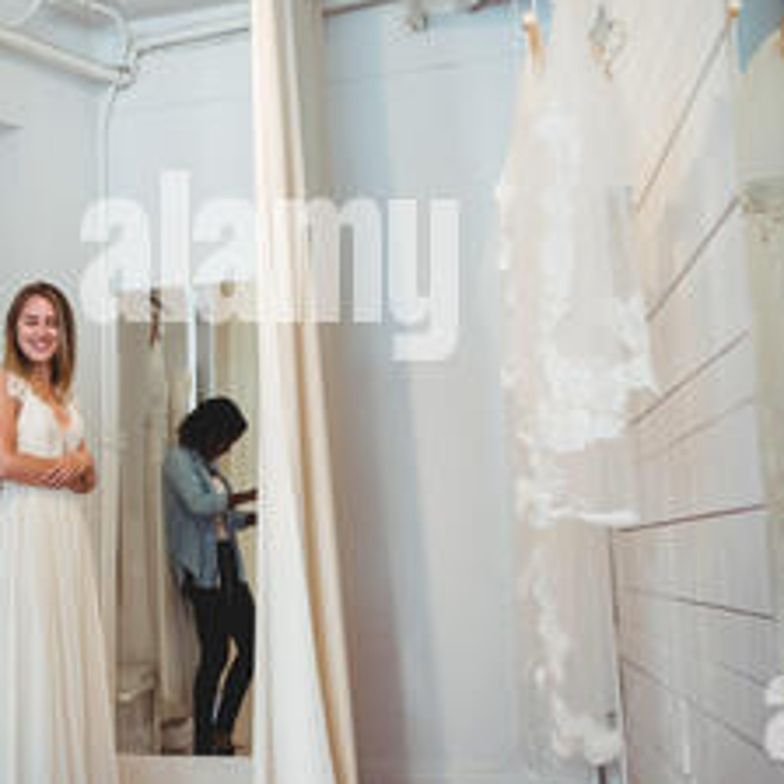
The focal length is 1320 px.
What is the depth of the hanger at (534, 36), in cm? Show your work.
Edge pixels: (528, 11), (538, 67)
Physical size ≈ 11.6 cm
Size in pixels = √((538 - 528)² + (67 - 11)²) = 57 px
Distance = focal length × physical size / size in pixels = 1320 × 11.6 / 57 = 268.6 cm
